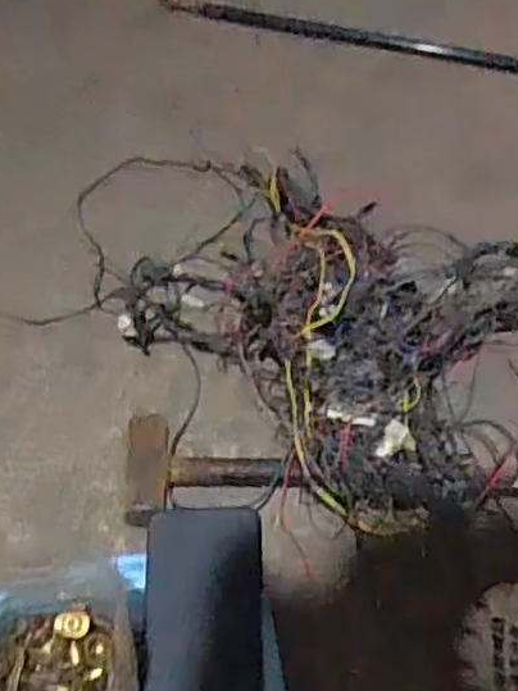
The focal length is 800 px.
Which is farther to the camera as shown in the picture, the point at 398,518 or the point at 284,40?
the point at 284,40

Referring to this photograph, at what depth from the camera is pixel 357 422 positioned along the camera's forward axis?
708 millimetres

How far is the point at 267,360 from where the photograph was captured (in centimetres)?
80.6

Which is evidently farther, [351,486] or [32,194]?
[32,194]

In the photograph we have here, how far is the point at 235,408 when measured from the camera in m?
0.766

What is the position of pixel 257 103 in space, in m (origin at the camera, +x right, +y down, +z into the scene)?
(-0.003, -0.365, 1.205)

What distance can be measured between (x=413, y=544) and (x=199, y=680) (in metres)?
0.282

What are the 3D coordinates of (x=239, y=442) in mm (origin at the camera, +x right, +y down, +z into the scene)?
(-19, 93, 764)

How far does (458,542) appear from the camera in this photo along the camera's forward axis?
0.712 m

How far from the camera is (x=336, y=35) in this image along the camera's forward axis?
3.744 feet

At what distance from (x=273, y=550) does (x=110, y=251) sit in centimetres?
39.7

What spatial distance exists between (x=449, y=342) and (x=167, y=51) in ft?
2.344

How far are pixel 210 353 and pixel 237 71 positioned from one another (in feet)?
1.803

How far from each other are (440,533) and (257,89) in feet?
2.469

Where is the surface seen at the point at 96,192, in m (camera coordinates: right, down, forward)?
(-0.188, -0.177, 0.925)

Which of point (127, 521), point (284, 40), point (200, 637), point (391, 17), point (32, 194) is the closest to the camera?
point (200, 637)

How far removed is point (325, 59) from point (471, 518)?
0.742 meters

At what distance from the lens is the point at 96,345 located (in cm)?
84.3

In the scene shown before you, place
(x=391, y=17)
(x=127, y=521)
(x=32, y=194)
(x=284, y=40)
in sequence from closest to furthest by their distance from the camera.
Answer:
(x=127, y=521)
(x=32, y=194)
(x=284, y=40)
(x=391, y=17)

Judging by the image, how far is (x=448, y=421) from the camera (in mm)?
780

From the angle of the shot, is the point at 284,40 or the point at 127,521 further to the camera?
the point at 284,40

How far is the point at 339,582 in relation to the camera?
0.704 metres

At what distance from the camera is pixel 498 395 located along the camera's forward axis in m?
0.810
